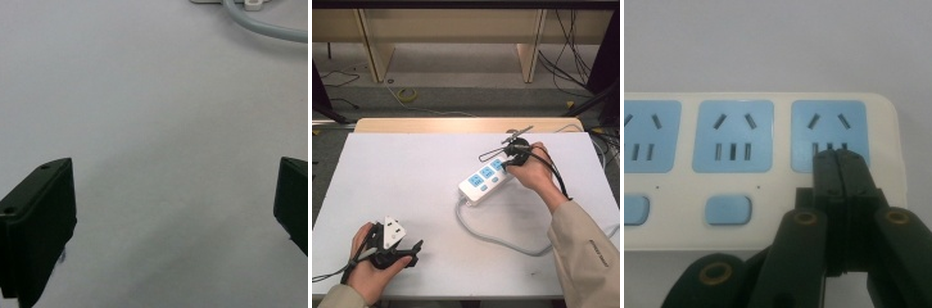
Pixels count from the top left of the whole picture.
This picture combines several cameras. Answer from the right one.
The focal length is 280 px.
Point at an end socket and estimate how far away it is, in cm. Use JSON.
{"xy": [831, 131], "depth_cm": 12.6}
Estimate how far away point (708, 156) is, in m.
0.121
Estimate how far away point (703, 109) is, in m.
0.127
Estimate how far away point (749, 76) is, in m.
0.167
